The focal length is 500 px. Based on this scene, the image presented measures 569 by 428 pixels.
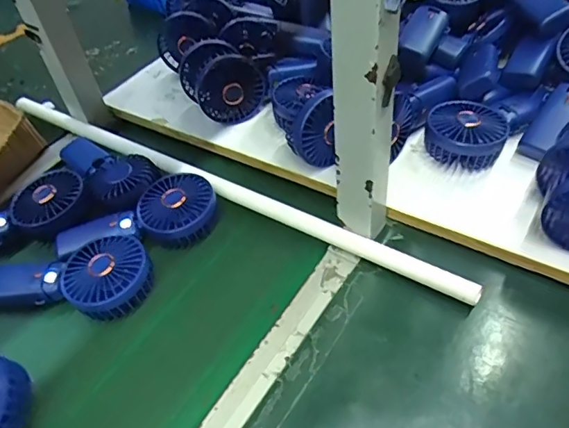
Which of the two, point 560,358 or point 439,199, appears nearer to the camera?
point 560,358

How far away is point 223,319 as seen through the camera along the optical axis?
0.50 m

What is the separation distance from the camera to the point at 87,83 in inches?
26.62

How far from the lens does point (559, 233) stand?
0.47m

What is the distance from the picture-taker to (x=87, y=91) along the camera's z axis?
0.68m

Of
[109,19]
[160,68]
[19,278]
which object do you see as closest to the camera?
[19,278]

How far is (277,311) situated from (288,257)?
6.3 cm

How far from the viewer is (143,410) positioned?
1.460 ft

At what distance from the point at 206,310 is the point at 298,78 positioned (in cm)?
31.9

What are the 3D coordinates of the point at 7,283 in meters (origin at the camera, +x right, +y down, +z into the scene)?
(-0.289, 0.072, 0.523)

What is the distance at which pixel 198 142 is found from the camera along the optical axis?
25.66 inches

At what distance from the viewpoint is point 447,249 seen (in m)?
0.53

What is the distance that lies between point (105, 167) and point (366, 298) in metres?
0.35

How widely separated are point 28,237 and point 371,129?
424mm

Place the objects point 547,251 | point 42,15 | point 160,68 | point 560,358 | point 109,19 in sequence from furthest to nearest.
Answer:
1. point 109,19
2. point 160,68
3. point 42,15
4. point 547,251
5. point 560,358

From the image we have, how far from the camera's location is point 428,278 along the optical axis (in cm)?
47.8

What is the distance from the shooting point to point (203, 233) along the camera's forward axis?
55.5 centimetres

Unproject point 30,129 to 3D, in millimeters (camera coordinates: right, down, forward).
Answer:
(-338, -112, 666)

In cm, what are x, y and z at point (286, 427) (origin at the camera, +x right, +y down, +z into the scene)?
(0.2, 17.4, 40.9)

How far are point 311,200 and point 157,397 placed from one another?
25.9 cm

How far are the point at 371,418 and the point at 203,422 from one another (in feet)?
0.46

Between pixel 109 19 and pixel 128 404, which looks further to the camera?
pixel 109 19

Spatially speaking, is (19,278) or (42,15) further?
(42,15)
